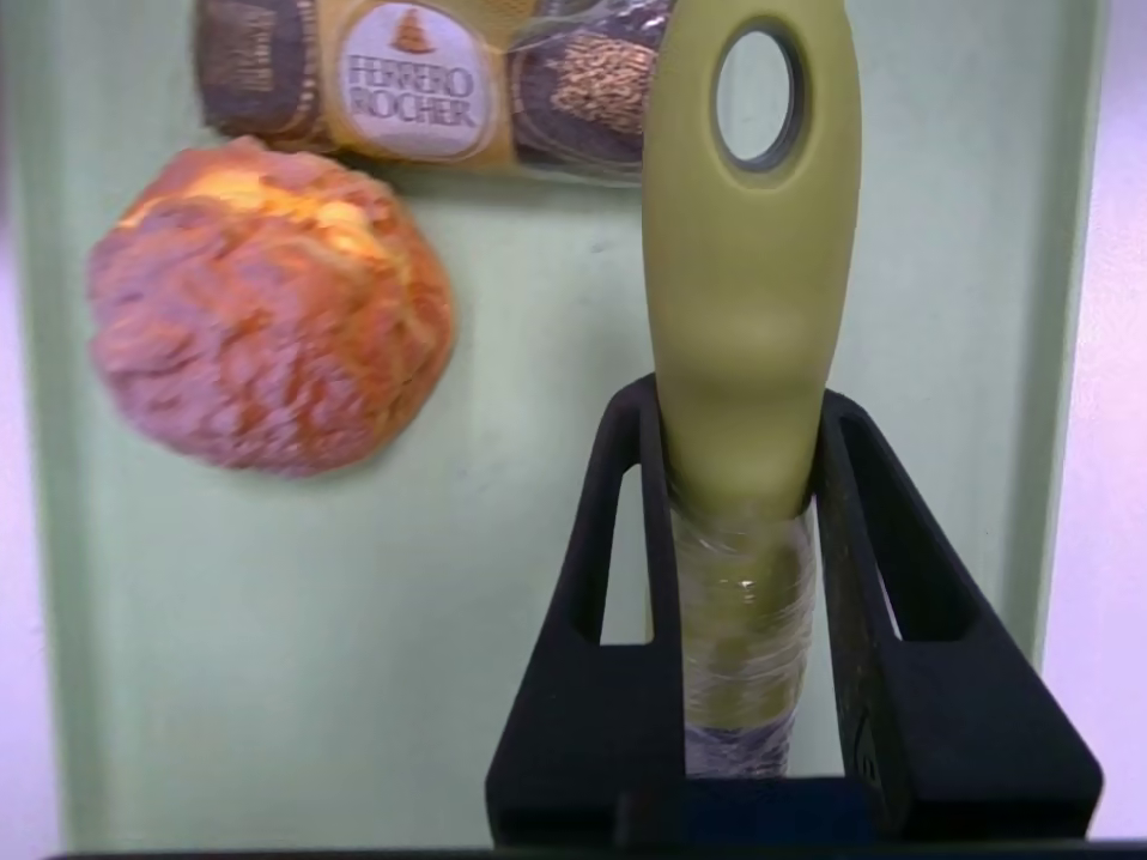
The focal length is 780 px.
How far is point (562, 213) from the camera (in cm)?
19.5
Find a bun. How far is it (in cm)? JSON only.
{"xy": [267, 308], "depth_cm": 15.1}
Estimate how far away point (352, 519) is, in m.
0.21
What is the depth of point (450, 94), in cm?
16.0
